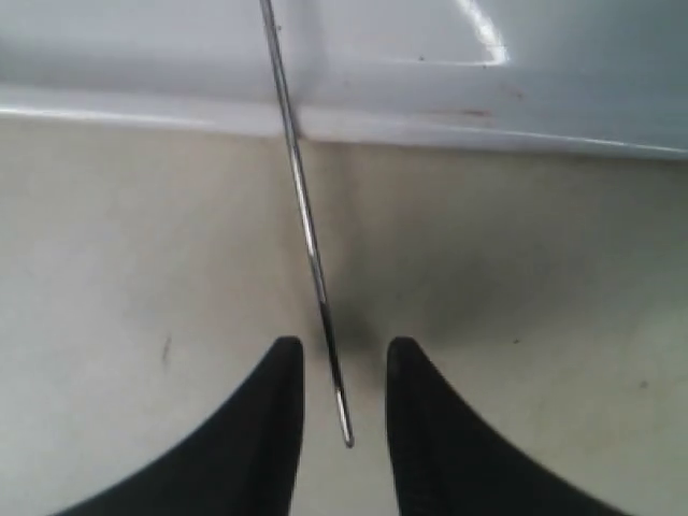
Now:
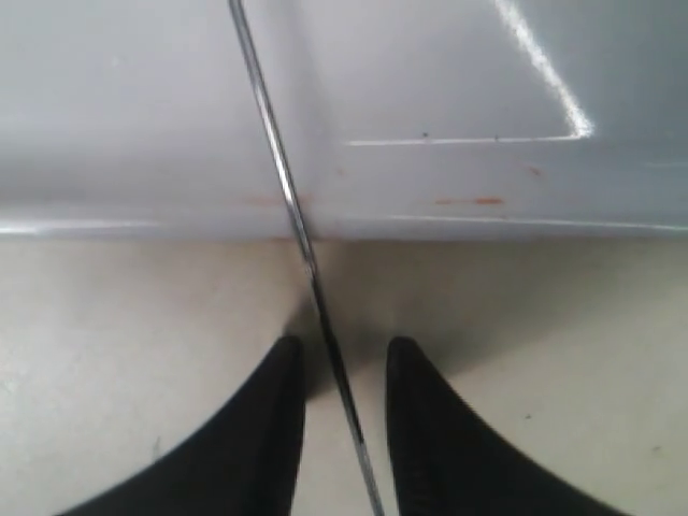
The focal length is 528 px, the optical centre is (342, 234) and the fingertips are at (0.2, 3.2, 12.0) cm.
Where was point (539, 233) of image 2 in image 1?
[521, 143]
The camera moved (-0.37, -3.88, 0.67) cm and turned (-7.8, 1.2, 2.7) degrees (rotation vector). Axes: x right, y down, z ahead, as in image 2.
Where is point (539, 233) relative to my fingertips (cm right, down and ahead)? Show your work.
Match in image 1: (521, 143)
Lens distortion: small
Without the rotation = (521, 143) rotated by (7.8, -1.2, -2.7) degrees = (508, 59)
Disparity in y = 59 − 233 = -174 px
Pixels from centre = 59 − 234 = -175 px
Depth = (focal length × move down − pixels from centre × move ahead) ÷ disparity = (528 × (-3.88) − (-175) × 0.67) ÷ (-174) = (-2048.64 − (-117.25)) ÷ (-174) = -1931.39 ÷ (-174) = 11.1 cm
Right of the camera = (x − centre x) × depth ÷ focal length = (539 − 342) × 11.1 ÷ 528 = 4.1 cm
Down from the camera = (y − centre y) × depth ÷ focal length = (233 − 234) × 11.1 ÷ 528 = 0.0 cm
Offset = (right, down, depth) − fingertips = (4.1, 0.0, 11.1) − (0.2, 3.2, 12.0) = (3.9, -3.2, -0.9) cm
Between the fingers? no
